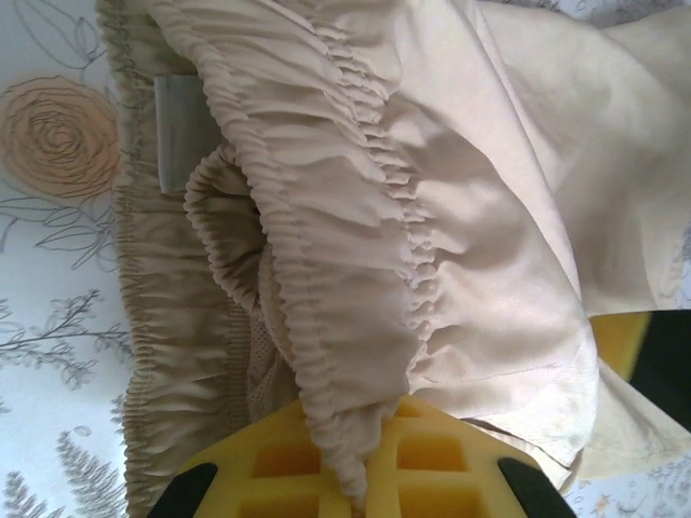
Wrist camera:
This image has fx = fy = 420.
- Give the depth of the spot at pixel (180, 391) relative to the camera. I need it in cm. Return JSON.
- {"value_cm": 12.3}
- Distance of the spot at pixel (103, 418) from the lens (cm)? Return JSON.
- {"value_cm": 15.1}
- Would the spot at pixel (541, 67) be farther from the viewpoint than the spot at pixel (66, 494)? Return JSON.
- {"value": true}
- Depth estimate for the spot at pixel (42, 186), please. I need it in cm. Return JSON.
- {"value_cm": 13.6}
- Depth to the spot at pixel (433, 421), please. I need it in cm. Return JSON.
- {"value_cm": 7.5}
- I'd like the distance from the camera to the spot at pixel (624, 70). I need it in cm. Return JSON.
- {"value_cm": 26.8}
